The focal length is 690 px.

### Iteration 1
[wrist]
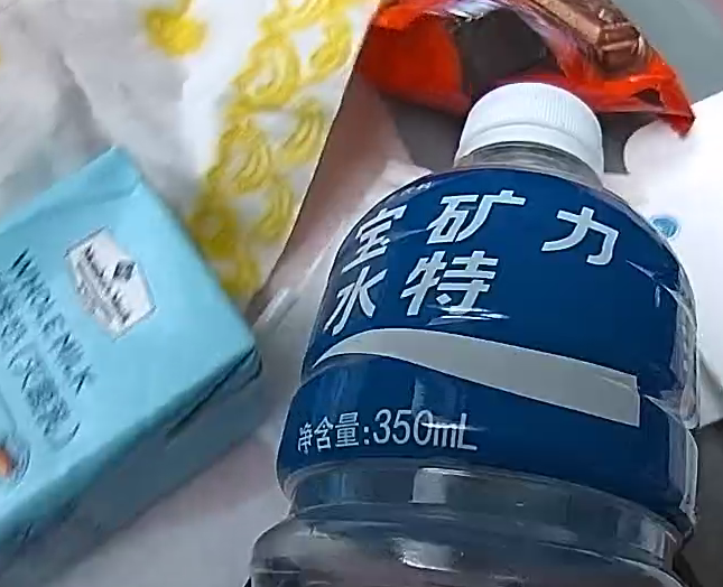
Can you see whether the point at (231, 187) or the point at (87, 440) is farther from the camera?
the point at (231, 187)

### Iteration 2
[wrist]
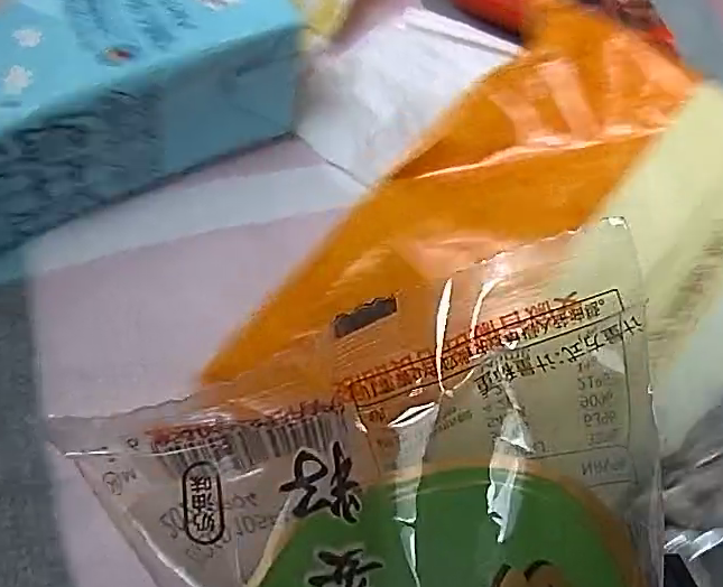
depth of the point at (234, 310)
~152 millimeters
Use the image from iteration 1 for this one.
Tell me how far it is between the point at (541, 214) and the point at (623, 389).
~26 millimeters
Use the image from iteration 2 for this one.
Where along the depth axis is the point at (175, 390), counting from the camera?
~139 millimeters
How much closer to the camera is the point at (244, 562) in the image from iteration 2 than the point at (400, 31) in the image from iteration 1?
91 millimeters
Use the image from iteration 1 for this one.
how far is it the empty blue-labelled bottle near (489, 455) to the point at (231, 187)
~91 millimeters
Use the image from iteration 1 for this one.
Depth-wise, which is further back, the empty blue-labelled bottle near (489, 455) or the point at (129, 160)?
the point at (129, 160)
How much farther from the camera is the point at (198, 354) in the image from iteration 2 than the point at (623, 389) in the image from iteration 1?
65 millimeters
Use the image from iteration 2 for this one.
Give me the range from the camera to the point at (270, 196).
~171 millimeters
